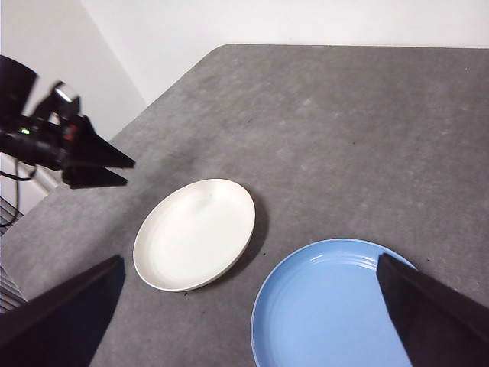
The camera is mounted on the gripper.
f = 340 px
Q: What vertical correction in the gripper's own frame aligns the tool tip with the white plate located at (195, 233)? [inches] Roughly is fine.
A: Go 8 in down.
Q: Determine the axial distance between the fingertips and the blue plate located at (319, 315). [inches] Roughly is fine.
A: Looks like 8 in.
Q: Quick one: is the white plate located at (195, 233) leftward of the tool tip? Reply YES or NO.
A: YES
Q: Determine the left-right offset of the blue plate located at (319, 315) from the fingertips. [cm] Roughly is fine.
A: It's 8 cm right.
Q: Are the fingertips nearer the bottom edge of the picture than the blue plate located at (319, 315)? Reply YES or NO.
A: NO.
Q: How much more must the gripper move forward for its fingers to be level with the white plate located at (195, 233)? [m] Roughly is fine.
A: Roughly 0.37 m ahead of the tips.
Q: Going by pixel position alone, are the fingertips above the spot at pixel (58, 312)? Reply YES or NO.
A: YES.
